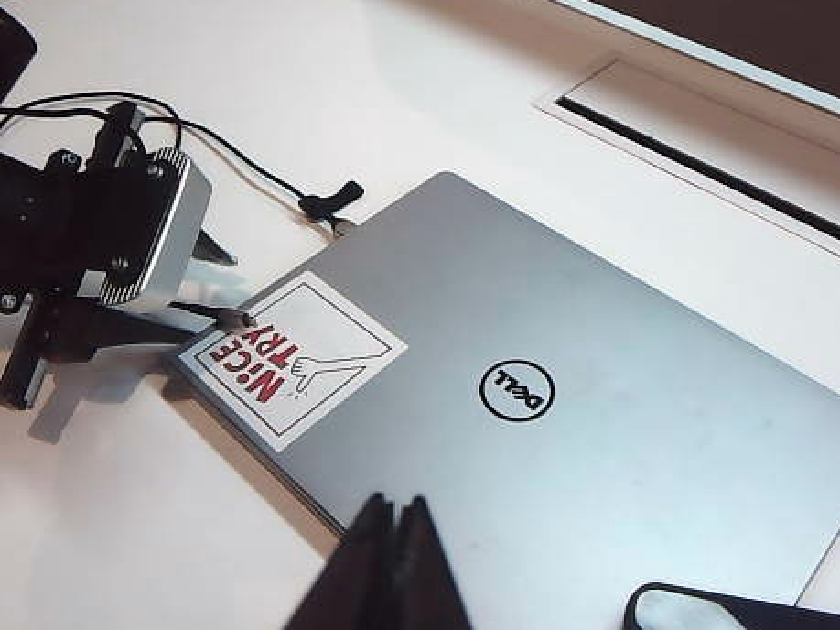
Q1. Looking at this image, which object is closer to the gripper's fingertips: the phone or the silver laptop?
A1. the phone

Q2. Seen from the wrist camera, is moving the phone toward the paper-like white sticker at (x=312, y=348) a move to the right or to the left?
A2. left

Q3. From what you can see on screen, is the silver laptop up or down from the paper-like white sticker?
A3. down

